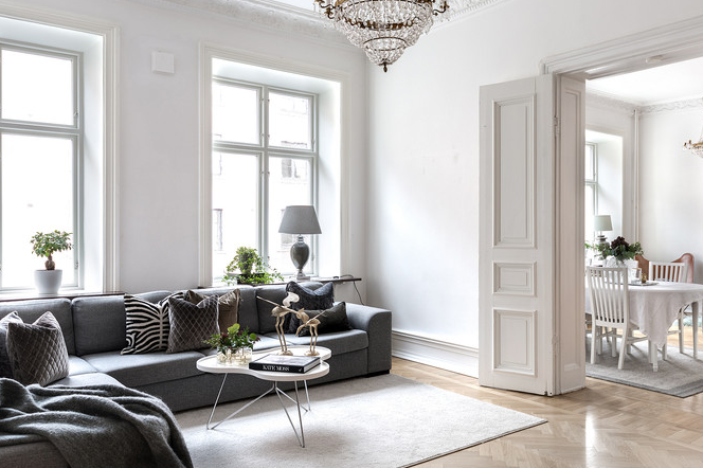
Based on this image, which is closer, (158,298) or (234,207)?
(158,298)

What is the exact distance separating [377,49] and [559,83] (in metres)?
1.99

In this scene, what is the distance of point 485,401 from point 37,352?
2962 mm

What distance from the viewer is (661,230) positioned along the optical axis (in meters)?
8.59

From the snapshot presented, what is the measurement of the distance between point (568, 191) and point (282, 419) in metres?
2.74

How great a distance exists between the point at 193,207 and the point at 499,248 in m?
2.70

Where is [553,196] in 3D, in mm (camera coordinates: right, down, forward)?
(1539, -287, 4441)

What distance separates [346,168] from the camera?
6.37m

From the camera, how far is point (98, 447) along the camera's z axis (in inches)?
104

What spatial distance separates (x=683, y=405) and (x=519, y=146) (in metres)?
2.27

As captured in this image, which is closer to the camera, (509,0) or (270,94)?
(509,0)

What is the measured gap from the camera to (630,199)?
8.65m

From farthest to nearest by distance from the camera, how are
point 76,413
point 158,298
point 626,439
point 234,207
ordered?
point 234,207 → point 158,298 → point 626,439 → point 76,413

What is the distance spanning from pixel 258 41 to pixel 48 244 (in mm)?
2599

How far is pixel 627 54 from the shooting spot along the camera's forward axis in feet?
13.2

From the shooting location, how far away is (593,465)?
3167 millimetres

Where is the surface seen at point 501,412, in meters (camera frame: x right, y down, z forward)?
(1.05, 1.25, 4.11)

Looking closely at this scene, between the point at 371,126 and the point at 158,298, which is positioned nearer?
the point at 158,298

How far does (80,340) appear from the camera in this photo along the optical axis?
4429mm

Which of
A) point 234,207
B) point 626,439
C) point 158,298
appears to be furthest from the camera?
point 234,207

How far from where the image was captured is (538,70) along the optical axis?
464 cm

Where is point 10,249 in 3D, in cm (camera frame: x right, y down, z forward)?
(-269, 12, 493)

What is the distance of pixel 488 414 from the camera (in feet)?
13.4
